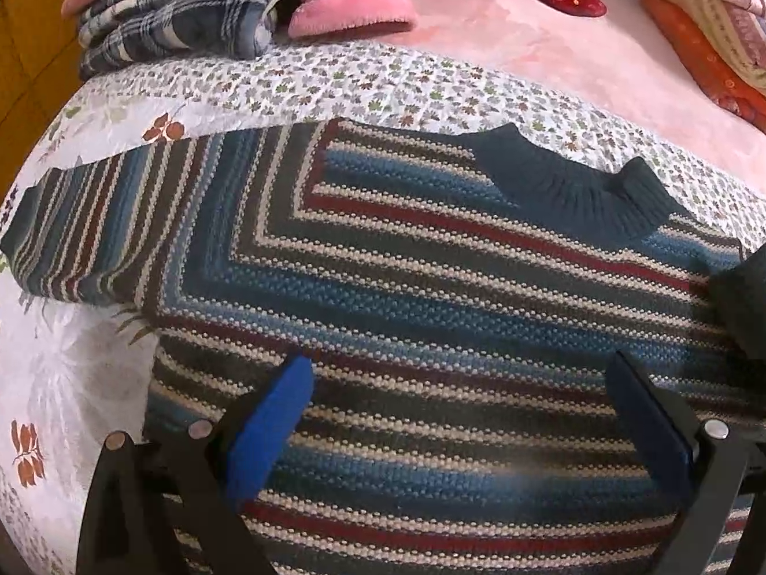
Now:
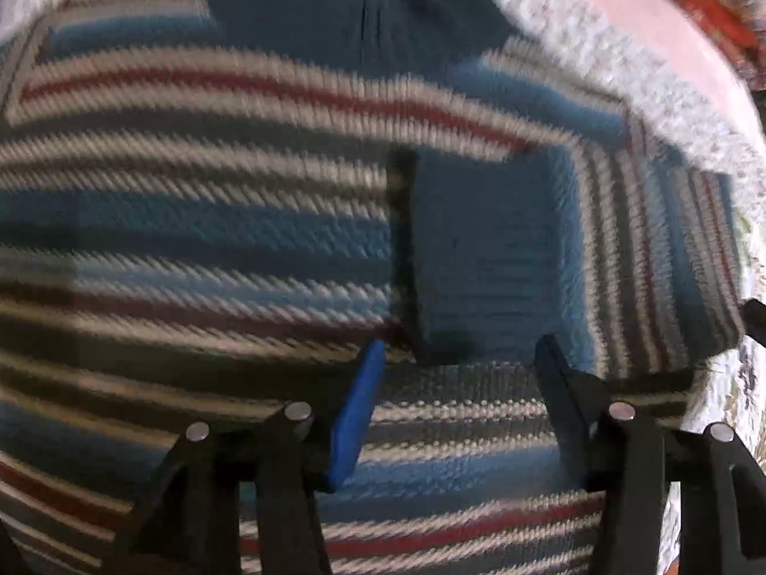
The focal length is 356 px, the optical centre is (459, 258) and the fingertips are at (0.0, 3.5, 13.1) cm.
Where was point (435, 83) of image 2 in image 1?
[639, 248]
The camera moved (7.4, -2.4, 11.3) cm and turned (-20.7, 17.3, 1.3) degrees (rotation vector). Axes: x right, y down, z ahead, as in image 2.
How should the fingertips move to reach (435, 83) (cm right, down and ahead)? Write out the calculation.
Same point in image 1: (639, 248)
Lens distortion: too large to triangulate
Depth by eye ≈ 15.5 cm
Right of the camera ≈ -1.2 cm
Down from the camera ≈ -8.4 cm
Offset = (right, down, depth) − fingertips = (-1.2, -8.4, 15.5) − (0.0, 3.5, 13.1) = (-1.2, -11.9, 2.4) cm
Would closing now pinch that exact spot? no
